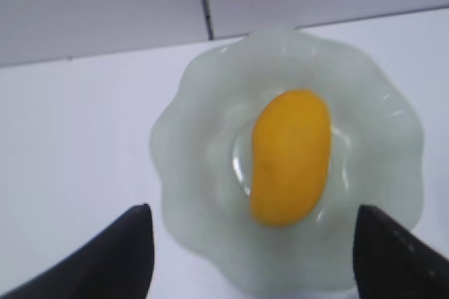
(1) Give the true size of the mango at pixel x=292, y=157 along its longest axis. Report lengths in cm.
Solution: Around 11.1 cm, longest side.
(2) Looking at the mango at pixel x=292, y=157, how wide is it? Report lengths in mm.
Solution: Just about 61 mm.
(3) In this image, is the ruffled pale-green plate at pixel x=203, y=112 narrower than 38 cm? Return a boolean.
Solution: true
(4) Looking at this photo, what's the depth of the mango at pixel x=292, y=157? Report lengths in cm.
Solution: That's 30.5 cm.
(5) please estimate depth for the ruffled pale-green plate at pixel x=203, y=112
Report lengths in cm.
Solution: About 32.9 cm.
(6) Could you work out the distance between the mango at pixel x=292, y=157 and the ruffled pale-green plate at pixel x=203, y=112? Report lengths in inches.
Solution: 3.3 in or so.
